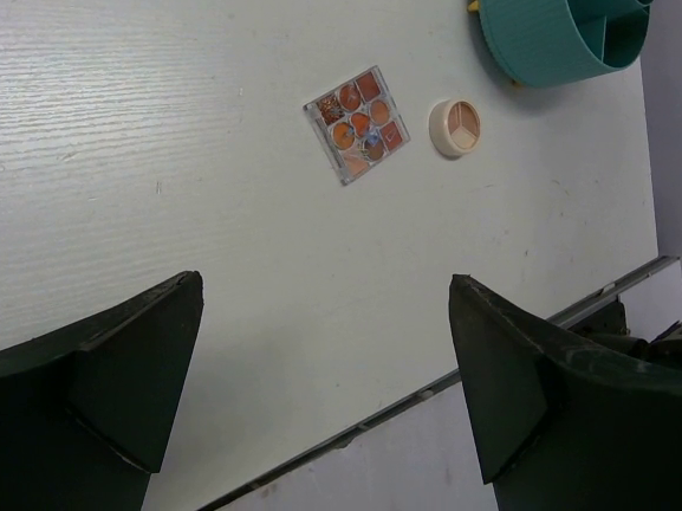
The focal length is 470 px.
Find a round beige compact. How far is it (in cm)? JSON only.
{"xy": [455, 121], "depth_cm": 39.8}
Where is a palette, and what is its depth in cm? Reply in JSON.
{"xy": [357, 123], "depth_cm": 35.3}
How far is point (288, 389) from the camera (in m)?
0.33
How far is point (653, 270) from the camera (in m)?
0.64
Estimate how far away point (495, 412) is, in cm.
10.3
